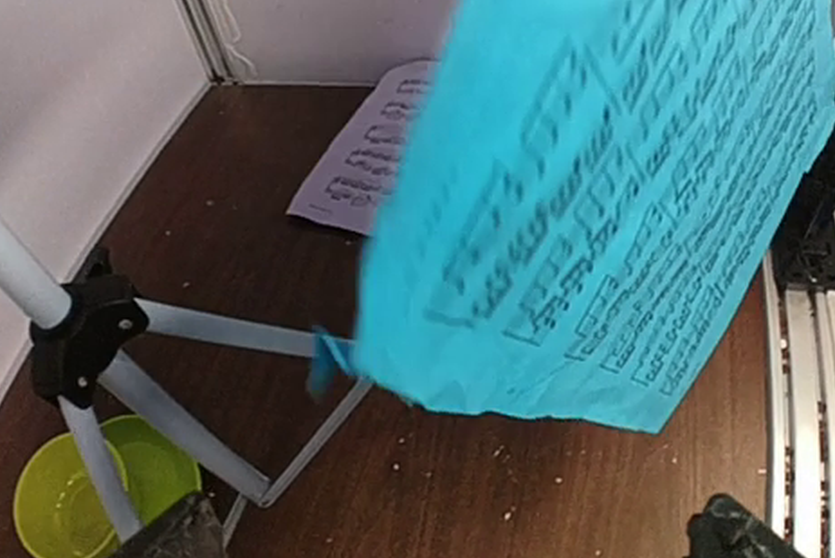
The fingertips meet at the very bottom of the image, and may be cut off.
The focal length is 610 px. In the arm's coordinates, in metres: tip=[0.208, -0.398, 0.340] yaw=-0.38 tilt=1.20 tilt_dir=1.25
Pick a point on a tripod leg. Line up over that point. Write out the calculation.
Tripod leg: pixel (123, 378)
Going straight down, the gripper lands: below the image
Gap right in the image: about -0.168 m
Gap up in the image: about 0.089 m
Image right, in the arm's axes = (cos(yaw), sin(yaw)) = (cos(-0.38), sin(-0.38)) = (0.929, -0.371)
Image up, in the arm's axes = (-sin(yaw), cos(yaw)) = (0.371, 0.929)
Move = gap right * image right + gap up * image up = -0.168 * (0.929, -0.371) + 0.089 * (0.371, 0.929) = (-0.123, 0.145) m
New position = tip + move = (0.208, -0.398) + (-0.123, 0.145) = (0.085, -0.253) m
Length of the move = sqrt((-0.123)^2 + 0.145^2) = 0.190 m
Lined up before moving (within 0.02 m)? 0.190 >= 0.02, so no
